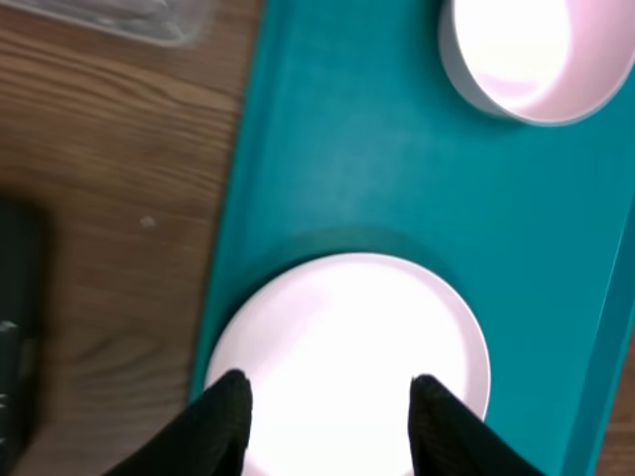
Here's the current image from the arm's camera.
Camera distance of the point at (629,93)? Round it.
~12 inches

How far is the point at (482,40) from me, looking through this camera? Round it.
~11 inches

I want the one farther from the camera, the point at (246,216) or the point at (602,427).
the point at (602,427)

how far apart the point at (602,427) and the point at (246,216)
Round it.
~12 inches

is the camera less than 7 inches away from the point at (360,427)
Yes or no?
no

